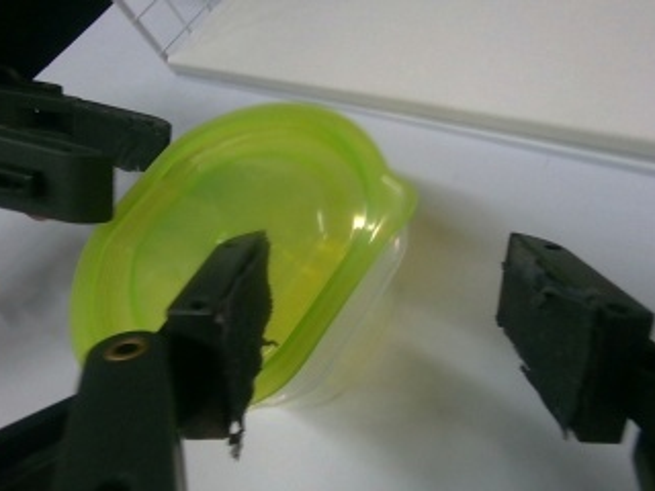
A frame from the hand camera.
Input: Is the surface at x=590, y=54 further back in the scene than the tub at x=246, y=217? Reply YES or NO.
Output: YES
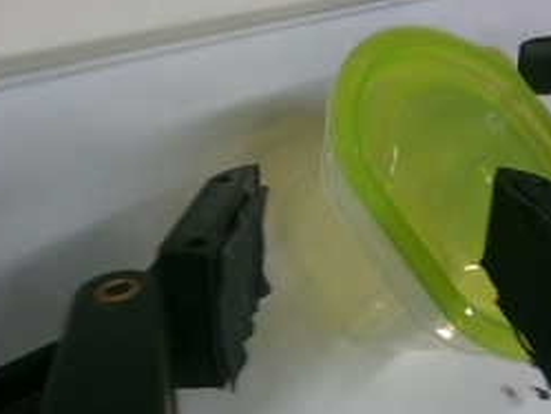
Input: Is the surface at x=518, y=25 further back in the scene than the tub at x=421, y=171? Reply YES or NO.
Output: YES
